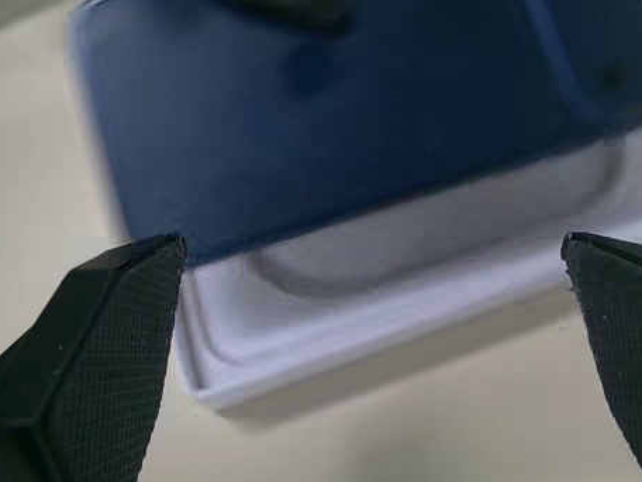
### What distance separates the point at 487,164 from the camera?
144 millimetres.

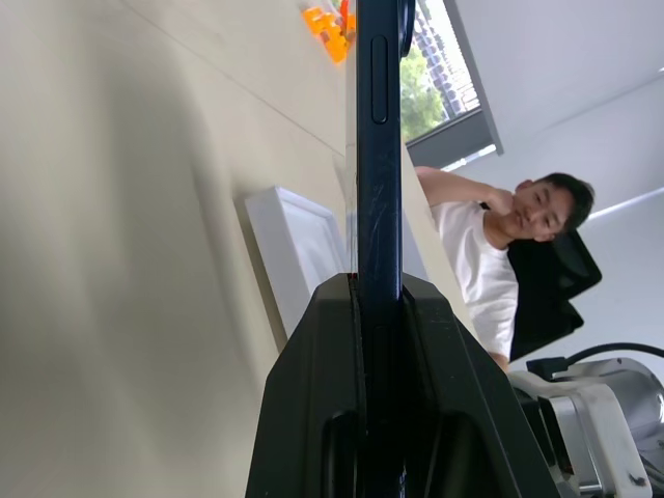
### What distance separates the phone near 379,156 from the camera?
81 millimetres.

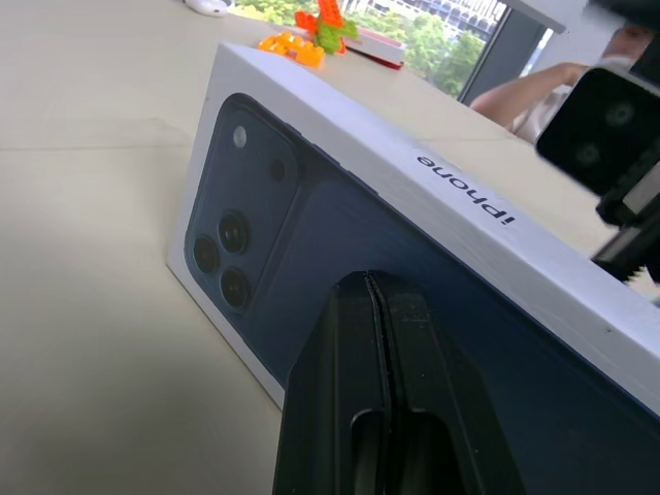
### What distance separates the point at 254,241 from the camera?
127 millimetres.

